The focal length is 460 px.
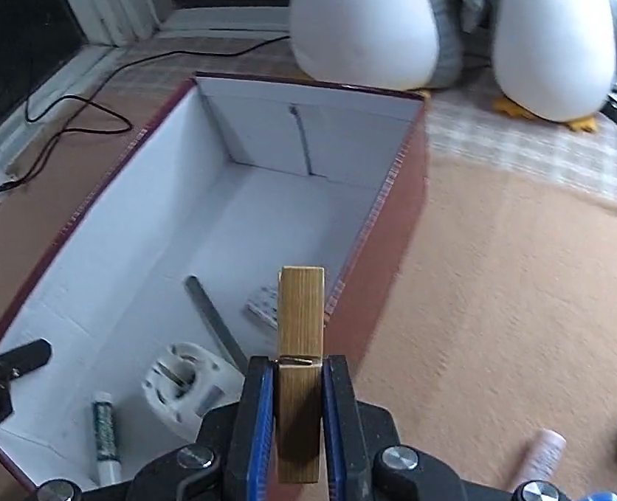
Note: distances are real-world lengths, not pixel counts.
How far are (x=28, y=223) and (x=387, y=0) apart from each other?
1.428 ft

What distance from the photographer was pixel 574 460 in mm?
225

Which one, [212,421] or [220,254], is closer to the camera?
[212,421]

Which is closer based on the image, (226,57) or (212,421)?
(212,421)

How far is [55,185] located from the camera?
1.536 ft

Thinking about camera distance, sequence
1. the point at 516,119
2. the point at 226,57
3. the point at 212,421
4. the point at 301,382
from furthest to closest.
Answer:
the point at 226,57
the point at 516,119
the point at 301,382
the point at 212,421

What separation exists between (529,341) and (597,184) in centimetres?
17.0

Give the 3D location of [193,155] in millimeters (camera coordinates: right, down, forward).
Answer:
(-97, -81, 374)

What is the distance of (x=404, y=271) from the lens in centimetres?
32.6

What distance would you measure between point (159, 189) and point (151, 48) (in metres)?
0.40

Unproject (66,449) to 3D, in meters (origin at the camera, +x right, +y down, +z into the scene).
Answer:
(-0.180, 0.150, 0.283)

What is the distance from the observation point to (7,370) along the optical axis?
0.22 m

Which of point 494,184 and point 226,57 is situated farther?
point 226,57

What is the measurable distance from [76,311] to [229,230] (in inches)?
5.60

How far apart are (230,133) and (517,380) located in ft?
1.00

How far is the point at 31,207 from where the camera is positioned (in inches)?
17.97

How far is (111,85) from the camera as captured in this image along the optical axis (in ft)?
1.91

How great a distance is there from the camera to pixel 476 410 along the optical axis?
10.19 inches

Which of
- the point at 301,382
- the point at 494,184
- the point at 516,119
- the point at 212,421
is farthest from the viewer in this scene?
the point at 516,119

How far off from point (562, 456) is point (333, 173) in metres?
0.28

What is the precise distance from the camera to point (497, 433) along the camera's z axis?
0.25 m

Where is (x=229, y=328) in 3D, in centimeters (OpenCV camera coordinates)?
(-5.7, 5.6, 32.2)

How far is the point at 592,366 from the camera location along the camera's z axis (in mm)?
256
